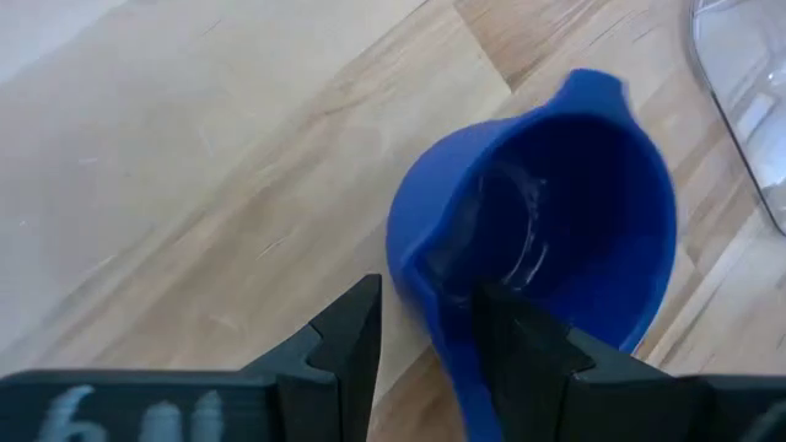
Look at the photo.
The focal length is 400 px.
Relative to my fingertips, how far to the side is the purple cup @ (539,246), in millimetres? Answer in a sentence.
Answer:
I need to move sideways to line up with the purple cup @ (539,246), and the move is 41 millimetres to the right.
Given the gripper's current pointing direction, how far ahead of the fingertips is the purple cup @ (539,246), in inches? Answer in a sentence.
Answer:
Ignoring sideways offset, the purple cup @ (539,246) is ahead of the fingertips along the gripper's pointing direction by 1.3 inches.
